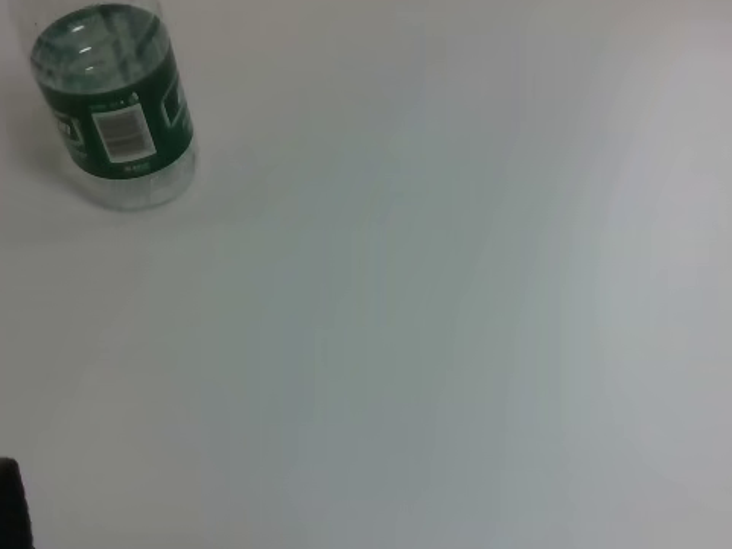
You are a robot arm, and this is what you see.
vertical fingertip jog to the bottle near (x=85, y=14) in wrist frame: 0.041 metres up
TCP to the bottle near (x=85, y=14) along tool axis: 0.293 metres
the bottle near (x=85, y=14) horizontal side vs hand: left
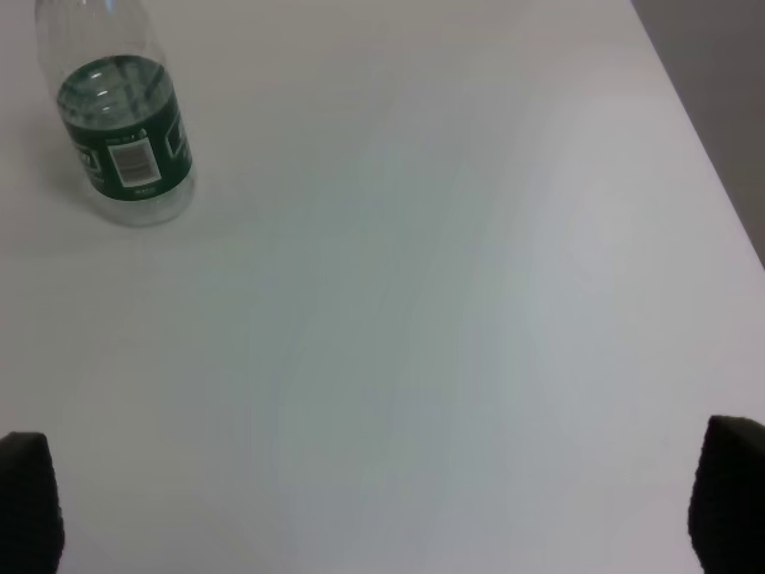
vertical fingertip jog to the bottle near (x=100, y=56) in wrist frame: 0.045 metres up
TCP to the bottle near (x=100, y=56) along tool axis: 0.293 metres
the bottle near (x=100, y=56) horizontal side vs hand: left
